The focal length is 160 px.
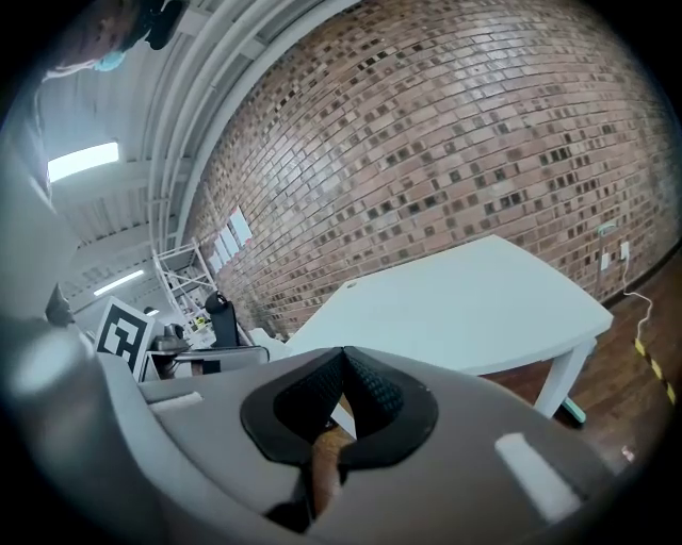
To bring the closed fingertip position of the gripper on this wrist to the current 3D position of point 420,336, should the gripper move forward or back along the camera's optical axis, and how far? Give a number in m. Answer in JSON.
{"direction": "forward", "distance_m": 0.195}

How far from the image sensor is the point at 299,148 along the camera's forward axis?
772mm

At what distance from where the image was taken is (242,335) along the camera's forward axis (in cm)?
201.4

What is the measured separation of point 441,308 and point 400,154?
64.8 cm

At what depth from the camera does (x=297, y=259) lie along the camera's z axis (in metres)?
1.060

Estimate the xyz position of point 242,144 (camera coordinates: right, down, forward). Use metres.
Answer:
(-0.774, -0.960, 0.928)

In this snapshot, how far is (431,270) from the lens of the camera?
0.551 meters

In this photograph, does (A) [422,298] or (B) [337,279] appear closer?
(A) [422,298]

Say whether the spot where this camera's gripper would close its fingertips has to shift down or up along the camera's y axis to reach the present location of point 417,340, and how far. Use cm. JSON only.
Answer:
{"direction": "down", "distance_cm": 9.3}

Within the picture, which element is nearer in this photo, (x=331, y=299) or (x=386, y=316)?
(x=386, y=316)

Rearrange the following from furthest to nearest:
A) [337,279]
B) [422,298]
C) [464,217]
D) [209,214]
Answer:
[209,214] → [337,279] → [464,217] → [422,298]

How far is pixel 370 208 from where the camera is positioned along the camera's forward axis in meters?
0.744

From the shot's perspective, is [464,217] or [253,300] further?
[253,300]

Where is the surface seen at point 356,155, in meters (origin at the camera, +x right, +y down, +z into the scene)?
(0.063, -0.542, 0.676)

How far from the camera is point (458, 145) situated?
18.86 inches

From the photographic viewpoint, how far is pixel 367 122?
1.947 feet

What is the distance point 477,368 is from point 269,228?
1251mm

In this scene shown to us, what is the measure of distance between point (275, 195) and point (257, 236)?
1.282ft

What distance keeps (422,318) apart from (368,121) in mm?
842

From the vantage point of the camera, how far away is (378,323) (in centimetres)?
42.3

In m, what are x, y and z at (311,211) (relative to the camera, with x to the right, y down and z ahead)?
(-0.182, -0.333, 0.887)

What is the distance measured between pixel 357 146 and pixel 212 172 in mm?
1520

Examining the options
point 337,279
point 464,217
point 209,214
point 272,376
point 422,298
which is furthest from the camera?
point 209,214

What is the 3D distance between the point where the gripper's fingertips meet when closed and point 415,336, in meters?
0.273

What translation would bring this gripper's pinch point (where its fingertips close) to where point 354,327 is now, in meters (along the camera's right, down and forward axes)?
(0.040, 0.120, 0.353)

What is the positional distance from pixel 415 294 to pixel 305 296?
0.864m

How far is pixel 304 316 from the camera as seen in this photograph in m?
1.253
